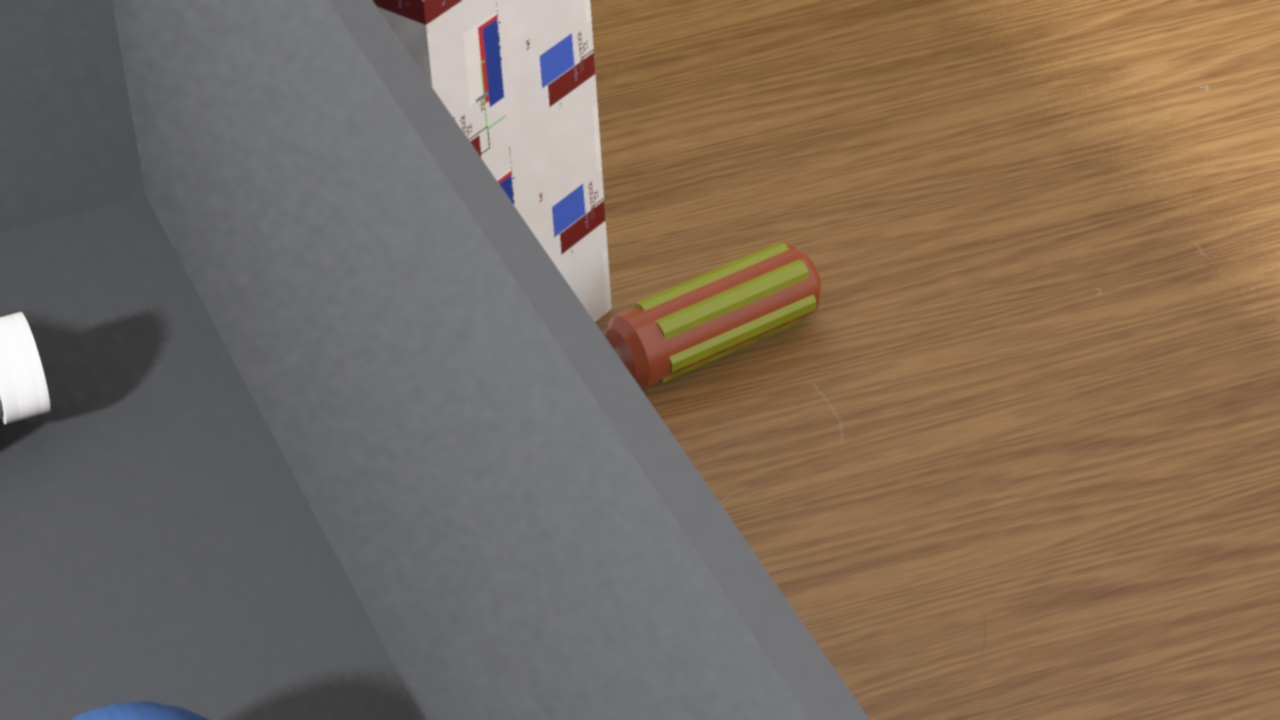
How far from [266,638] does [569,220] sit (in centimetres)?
16.2

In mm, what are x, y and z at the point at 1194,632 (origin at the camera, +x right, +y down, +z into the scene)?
(148, 73, 869)

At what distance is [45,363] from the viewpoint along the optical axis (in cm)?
98.6

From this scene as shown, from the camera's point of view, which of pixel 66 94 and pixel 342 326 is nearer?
pixel 342 326

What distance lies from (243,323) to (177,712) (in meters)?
0.20

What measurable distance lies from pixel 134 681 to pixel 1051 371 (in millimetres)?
285

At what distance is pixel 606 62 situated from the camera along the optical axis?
3.645 feet

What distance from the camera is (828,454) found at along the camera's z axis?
0.94m

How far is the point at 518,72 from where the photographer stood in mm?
914

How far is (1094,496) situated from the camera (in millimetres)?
916

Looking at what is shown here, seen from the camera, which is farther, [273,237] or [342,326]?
[273,237]

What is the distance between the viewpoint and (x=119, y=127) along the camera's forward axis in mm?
1038

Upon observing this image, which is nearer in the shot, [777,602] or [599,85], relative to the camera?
[777,602]

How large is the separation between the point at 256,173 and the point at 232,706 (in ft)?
0.46

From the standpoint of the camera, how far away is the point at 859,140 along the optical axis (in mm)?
1065

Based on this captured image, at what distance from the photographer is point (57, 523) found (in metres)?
0.93

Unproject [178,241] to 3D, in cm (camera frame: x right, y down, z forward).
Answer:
(-14.4, -3.7, 101.8)
